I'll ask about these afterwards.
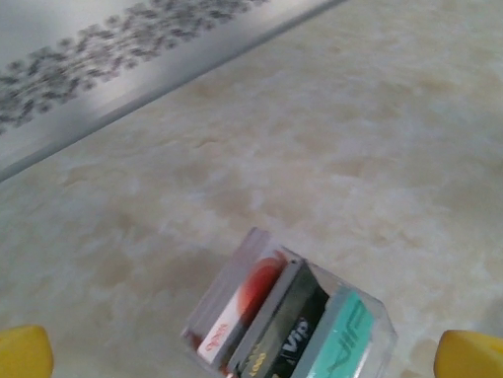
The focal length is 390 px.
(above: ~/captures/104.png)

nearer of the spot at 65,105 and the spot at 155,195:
spot at 155,195
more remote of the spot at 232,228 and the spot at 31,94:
spot at 31,94
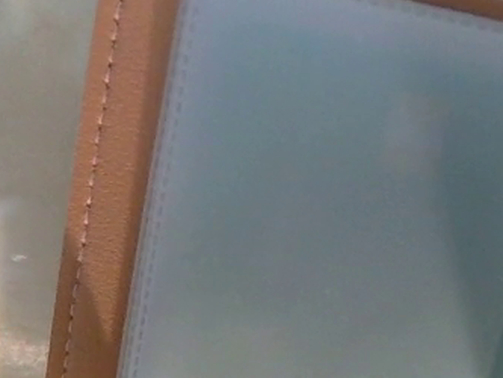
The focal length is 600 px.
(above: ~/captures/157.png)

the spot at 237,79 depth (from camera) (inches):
3
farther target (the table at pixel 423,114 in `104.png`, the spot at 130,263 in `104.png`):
table at pixel 423,114 in `104.png`
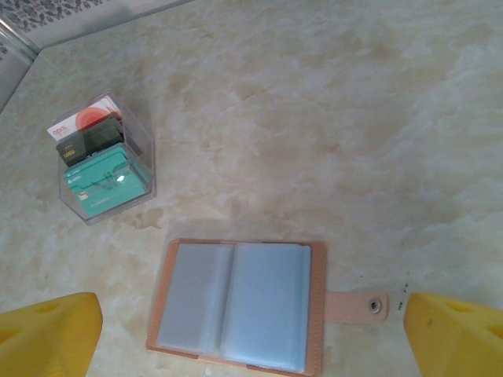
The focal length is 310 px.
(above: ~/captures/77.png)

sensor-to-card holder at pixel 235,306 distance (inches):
10
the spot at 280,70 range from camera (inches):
15
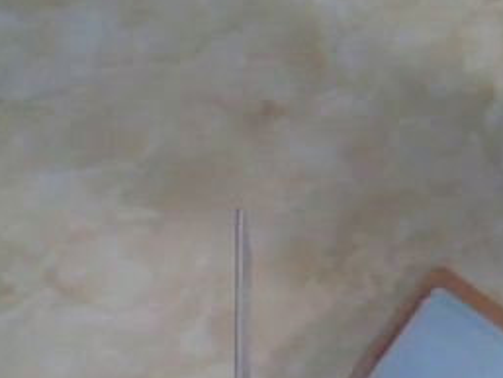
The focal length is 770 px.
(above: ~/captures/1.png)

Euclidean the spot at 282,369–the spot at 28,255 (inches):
5
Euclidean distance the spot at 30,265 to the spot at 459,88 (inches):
9
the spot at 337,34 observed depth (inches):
16
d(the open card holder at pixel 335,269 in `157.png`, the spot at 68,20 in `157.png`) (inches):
2
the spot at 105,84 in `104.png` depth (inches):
19
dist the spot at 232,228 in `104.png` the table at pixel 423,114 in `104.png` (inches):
10
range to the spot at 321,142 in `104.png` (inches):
17
